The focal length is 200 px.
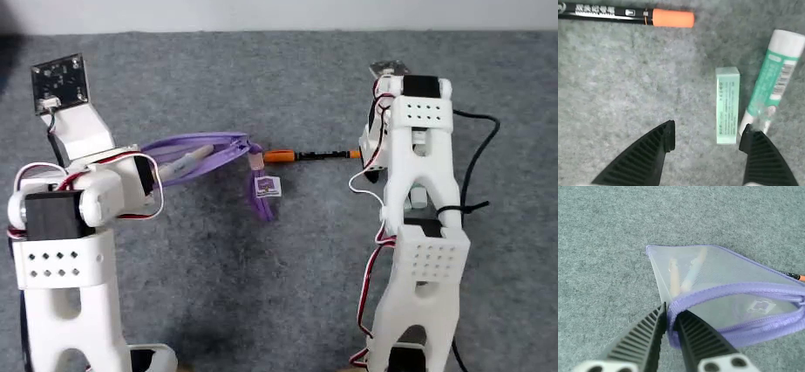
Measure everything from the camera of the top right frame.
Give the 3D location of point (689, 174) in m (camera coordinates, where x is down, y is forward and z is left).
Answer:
(0.081, 0.196, -0.008)

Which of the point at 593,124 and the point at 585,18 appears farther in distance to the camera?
the point at 593,124

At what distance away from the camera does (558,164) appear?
198 mm

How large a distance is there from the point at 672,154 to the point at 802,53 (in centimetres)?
14.0

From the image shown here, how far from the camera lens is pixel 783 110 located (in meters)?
0.16

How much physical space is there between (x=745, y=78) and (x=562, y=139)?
17.2 cm

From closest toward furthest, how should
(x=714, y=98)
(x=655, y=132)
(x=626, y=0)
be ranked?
(x=655, y=132) < (x=626, y=0) < (x=714, y=98)

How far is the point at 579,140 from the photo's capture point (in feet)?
0.61

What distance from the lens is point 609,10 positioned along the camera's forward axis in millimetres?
136

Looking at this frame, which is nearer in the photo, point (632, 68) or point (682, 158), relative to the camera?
point (632, 68)

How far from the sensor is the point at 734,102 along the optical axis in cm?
14.4

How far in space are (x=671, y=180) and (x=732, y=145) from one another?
7.3 centimetres

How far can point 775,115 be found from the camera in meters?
0.17

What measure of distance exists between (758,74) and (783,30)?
0.117 ft

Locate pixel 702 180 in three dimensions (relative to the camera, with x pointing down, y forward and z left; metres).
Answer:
(0.088, 0.198, -0.021)

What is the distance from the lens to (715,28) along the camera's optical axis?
143 millimetres

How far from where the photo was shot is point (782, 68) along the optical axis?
12.8 cm

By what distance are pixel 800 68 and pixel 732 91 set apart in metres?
0.06

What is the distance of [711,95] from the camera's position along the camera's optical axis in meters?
0.16

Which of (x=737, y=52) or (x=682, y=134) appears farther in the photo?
(x=682, y=134)

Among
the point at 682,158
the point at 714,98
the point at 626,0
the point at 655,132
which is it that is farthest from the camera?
the point at 682,158

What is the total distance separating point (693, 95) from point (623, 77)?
0.193ft

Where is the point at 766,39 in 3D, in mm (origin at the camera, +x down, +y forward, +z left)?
(-39, 144, -63)
